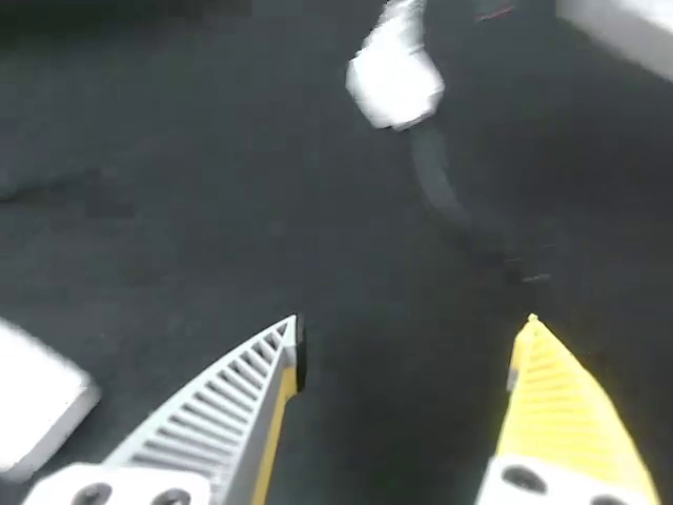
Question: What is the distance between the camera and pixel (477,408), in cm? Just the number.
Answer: 19.8

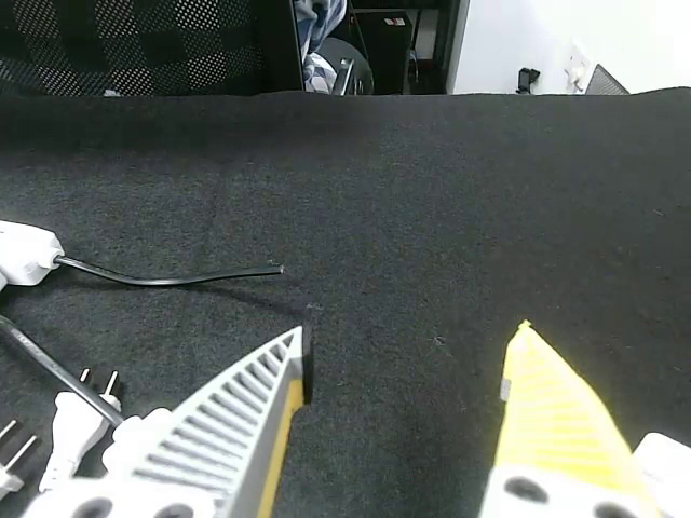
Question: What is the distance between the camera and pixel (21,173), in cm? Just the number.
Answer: 32.9

